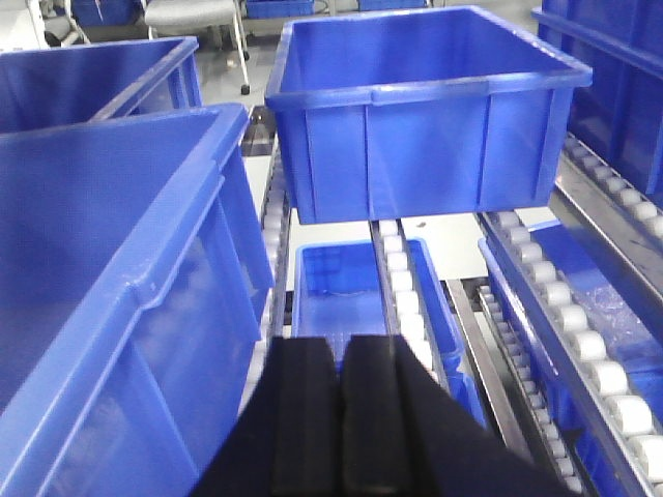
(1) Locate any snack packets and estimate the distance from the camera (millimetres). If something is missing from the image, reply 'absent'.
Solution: absent
(2) Locate a roller rack and estimate the distance from the camera (millimetres). If something is missing from the image, reply 'absent'.
Solution: column 580, row 341, 440 millimetres
